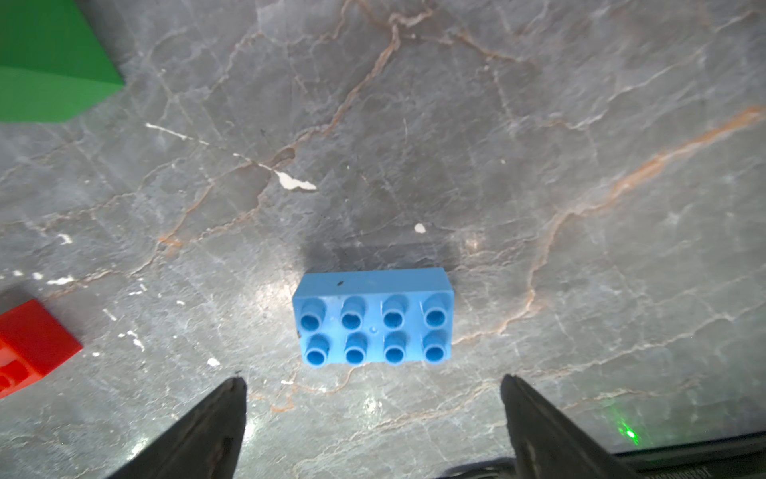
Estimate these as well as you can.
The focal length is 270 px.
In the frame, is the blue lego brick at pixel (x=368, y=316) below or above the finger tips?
Above
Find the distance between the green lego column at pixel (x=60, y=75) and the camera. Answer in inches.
3.1
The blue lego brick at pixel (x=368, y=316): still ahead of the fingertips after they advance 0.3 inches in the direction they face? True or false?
True
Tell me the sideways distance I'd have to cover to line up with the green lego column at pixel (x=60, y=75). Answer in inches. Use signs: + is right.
-3.7
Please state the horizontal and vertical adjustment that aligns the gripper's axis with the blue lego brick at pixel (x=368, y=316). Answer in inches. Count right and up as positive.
-0.1, 0.6
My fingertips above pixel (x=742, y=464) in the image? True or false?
True
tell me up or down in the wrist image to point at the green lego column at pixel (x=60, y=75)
up
